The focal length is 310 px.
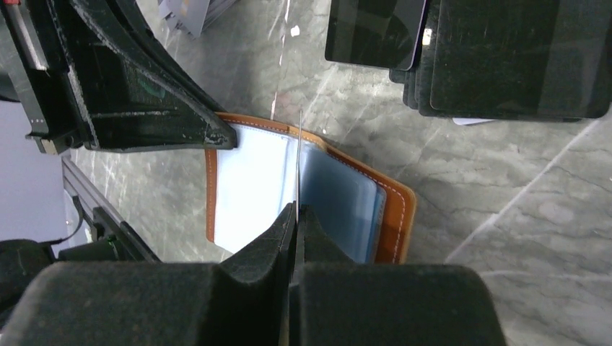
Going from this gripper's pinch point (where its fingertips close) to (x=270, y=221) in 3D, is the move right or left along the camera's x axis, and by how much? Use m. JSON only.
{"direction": "left", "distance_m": 0.020}

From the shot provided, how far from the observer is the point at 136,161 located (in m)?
0.36

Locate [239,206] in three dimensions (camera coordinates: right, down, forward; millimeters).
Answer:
(-49, 24, 212)

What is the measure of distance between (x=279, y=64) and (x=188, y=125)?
0.225ft

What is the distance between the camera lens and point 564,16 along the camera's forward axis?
0.10m

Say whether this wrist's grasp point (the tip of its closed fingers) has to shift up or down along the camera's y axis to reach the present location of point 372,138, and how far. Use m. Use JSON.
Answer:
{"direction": "up", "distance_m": 0.035}

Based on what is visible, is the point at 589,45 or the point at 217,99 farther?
the point at 217,99

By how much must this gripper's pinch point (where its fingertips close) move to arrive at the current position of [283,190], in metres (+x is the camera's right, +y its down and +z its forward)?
(-0.011, -0.008, 0.034)

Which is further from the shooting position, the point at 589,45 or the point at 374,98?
the point at 374,98

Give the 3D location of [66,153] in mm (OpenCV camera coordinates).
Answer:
(-462, -33, 584)

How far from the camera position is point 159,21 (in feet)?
0.92

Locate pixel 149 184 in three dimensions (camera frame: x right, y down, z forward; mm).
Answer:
(-181, 14, 347)

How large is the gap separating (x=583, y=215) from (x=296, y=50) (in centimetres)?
15.3

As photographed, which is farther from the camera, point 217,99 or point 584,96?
point 217,99

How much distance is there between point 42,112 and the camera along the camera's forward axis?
165mm

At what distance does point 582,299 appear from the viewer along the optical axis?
11.1cm

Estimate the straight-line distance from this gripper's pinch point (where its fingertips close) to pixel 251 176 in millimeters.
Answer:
61

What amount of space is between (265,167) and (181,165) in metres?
0.14

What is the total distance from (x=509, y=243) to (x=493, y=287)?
0.069 feet

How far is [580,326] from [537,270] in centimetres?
2.2

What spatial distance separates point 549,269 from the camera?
116mm

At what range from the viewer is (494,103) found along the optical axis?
112mm

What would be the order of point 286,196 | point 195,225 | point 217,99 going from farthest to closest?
point 195,225 > point 217,99 > point 286,196

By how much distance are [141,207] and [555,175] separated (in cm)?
39.3

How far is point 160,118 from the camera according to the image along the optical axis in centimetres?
19.3

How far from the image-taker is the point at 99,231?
1.465 ft

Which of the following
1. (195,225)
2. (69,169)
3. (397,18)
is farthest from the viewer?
(69,169)
